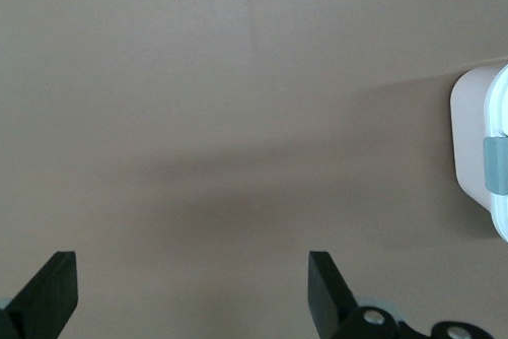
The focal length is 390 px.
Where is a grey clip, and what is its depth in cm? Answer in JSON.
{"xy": [502, 150], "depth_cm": 42.7}
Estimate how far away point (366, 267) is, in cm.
61.9
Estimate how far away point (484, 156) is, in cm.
44.7
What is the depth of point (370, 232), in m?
0.61
